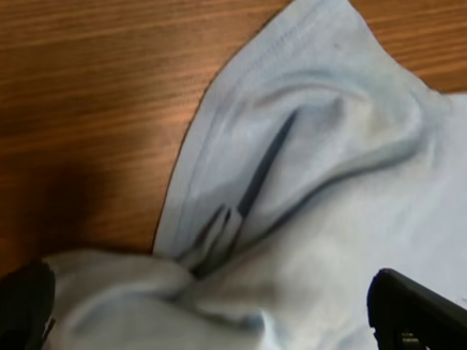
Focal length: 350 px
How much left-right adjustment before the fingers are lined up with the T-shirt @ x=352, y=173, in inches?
right: 2.9 inches
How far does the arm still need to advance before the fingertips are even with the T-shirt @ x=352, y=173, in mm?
89 millimeters
